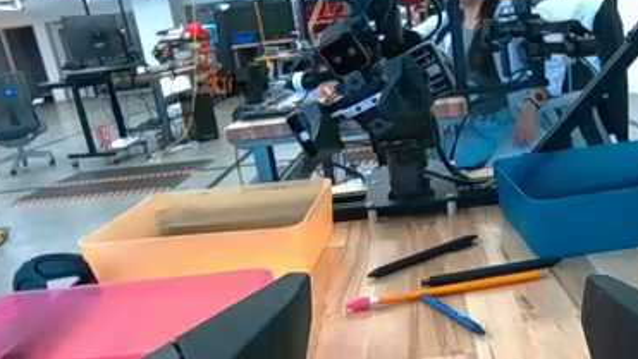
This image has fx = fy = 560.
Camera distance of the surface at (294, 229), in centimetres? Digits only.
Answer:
59.0
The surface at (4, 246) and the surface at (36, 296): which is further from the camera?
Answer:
surface at (4, 246)
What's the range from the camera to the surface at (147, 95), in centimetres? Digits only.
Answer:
501.7
